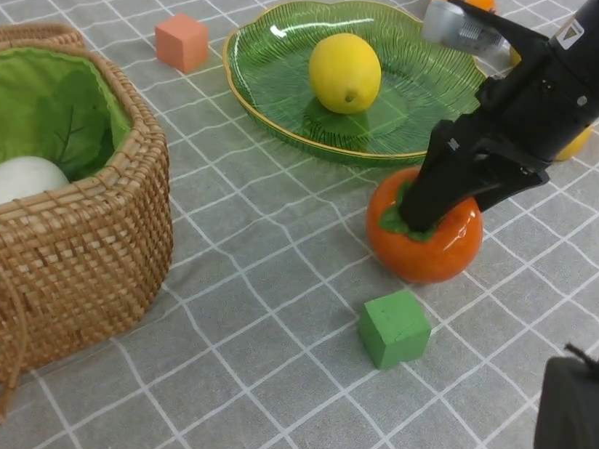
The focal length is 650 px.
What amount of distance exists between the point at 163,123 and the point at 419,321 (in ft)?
1.010

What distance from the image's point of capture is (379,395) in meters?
0.432

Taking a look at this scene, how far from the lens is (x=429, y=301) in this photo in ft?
1.629

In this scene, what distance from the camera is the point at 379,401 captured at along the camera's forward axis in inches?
16.90

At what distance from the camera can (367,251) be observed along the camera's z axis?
0.525m

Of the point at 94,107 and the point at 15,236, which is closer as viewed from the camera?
the point at 15,236

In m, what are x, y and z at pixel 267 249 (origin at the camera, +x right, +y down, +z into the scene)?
(-0.025, 0.020, 0.515)

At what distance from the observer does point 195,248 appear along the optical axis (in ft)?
1.669

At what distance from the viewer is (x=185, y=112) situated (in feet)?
2.038

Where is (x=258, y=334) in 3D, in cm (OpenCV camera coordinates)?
(-2.9, 7.7, 45.9)

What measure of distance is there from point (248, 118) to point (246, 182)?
86mm

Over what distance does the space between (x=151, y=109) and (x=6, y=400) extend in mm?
310

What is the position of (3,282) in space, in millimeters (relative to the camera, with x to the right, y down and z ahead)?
(-152, 30, 347)

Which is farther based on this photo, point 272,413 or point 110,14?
point 110,14

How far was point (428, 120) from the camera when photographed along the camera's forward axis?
25.46 inches

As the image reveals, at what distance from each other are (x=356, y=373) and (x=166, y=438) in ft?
0.426

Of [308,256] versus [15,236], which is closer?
[15,236]

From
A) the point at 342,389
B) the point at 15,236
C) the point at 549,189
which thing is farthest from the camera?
the point at 549,189

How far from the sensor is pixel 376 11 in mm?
680

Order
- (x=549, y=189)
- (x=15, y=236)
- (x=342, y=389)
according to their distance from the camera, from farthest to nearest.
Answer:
(x=549, y=189), (x=342, y=389), (x=15, y=236)

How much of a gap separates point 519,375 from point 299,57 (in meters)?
0.397

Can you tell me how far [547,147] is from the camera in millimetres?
407

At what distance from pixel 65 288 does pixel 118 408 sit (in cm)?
8.6
